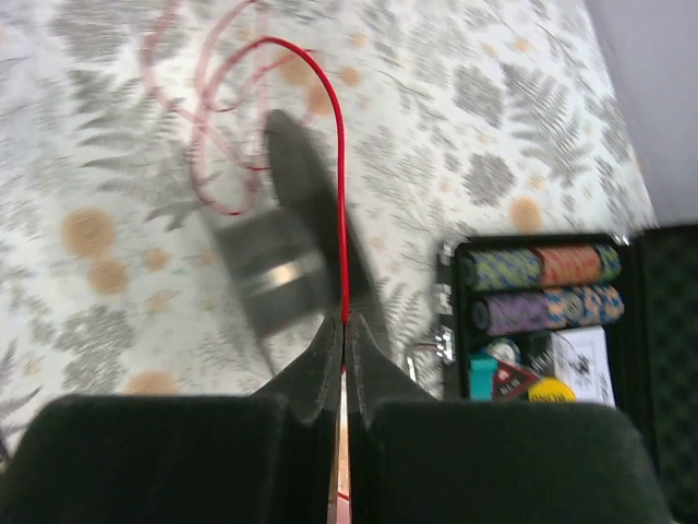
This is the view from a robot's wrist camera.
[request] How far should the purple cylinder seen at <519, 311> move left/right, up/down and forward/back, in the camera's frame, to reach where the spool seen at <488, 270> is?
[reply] left by 0.033 metres, up by 0.040 metres and back by 0.007 metres
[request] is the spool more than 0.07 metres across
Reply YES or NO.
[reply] NO
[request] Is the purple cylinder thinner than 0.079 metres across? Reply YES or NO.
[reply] YES
